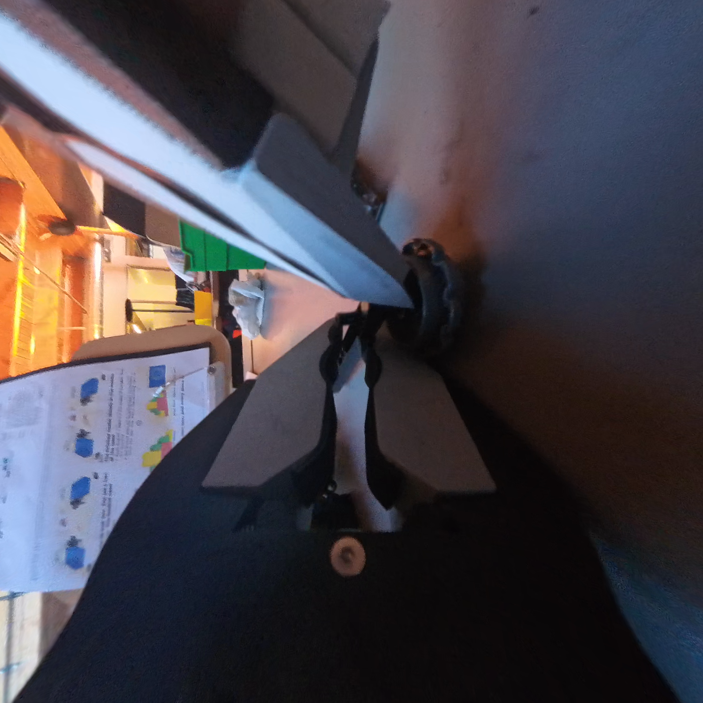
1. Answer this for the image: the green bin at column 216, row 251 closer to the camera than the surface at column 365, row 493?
Nope
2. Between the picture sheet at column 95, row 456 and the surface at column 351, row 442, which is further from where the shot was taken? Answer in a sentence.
For the surface at column 351, row 442 versus the picture sheet at column 95, row 456, the deeper object is the picture sheet at column 95, row 456.
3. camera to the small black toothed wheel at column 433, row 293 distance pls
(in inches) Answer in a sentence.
The camera sees the small black toothed wheel at column 433, row 293 at a depth of 3.7 inches.
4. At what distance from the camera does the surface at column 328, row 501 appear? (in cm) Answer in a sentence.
The surface at column 328, row 501 lies at roughly 17.3 centimetres from the camera.
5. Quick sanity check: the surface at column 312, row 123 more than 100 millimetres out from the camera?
Nope
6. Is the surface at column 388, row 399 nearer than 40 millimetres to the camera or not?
Nope
